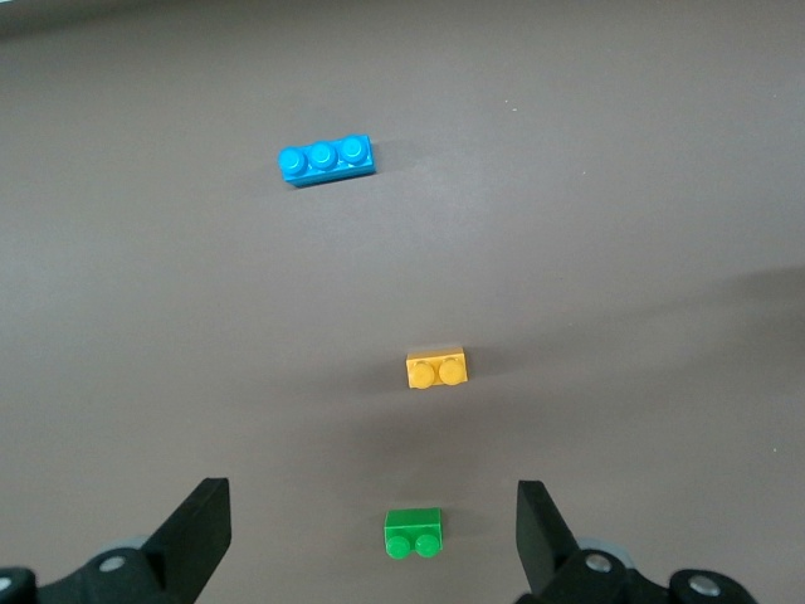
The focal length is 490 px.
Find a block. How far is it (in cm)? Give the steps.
Position in the image: (320, 162)
Endpoints: (280, 170), (372, 152)
Size in pixels = √((372 - 280)² + (170 - 152)²) = 94 px
Physical size ≈ 9.5 cm
Distance from the camera = focal length · physical size / size in pixels = 490 · 9.5 / 94 = 49.5 cm
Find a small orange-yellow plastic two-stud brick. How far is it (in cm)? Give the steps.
Position in the image: (434, 368)
Endpoints: (408, 372), (466, 365)
Size in pixels = √((466 - 408)² + (372 - 365)²) = 58 px
Physical size ≈ 6.0 cm
Distance from the camera = focal length · physical size / size in pixels = 490 · 6.0 / 58 = 50.7 cm
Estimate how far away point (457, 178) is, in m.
0.54
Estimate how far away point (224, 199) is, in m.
0.55
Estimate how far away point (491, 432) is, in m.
0.56
